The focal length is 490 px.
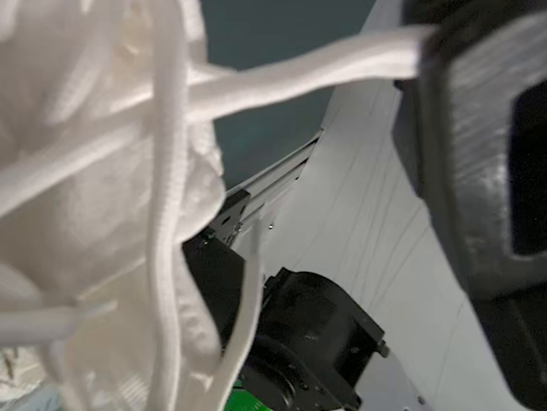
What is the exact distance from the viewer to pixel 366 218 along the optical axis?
67.7 cm

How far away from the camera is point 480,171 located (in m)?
0.09

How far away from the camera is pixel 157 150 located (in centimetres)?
7.6

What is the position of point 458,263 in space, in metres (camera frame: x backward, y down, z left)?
(-0.118, 0.011, -0.037)

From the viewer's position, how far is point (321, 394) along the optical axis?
1.113 ft

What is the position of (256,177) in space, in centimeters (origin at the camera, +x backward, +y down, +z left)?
(-48.0, -2.6, 2.1)

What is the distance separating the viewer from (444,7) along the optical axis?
0.244 feet

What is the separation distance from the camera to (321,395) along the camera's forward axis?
340 millimetres

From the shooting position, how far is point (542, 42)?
7.4 cm

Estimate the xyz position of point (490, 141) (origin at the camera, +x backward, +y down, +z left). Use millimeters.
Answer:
(-88, -10, -32)

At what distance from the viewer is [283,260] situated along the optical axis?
2.466 ft

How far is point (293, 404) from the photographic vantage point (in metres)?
0.35
